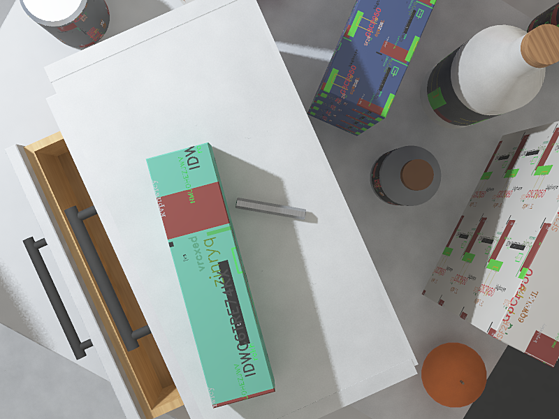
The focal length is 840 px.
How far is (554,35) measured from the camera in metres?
0.621

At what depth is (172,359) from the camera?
2.165 feet

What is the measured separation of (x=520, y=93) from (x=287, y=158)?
21.8 centimetres

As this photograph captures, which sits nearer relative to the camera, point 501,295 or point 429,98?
point 501,295

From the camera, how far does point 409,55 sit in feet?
2.320

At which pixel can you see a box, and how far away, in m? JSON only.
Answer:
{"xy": [211, 274], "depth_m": 0.604}

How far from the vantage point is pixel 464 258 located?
0.826m

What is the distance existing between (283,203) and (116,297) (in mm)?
176

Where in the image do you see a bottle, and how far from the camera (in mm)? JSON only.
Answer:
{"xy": [405, 176], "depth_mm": 799}

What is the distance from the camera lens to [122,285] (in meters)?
0.902

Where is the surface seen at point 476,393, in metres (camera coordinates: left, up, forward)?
(-0.205, -0.191, 0.871)

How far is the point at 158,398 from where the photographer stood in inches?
33.85

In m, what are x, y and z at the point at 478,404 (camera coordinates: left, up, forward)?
(-0.380, -0.374, 1.604)

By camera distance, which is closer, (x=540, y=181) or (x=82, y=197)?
(x=540, y=181)

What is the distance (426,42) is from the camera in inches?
36.25

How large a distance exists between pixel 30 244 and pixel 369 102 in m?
0.372

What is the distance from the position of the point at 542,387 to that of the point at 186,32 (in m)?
0.989

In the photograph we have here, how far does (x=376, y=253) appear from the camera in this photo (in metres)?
0.923

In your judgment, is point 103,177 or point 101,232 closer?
point 103,177
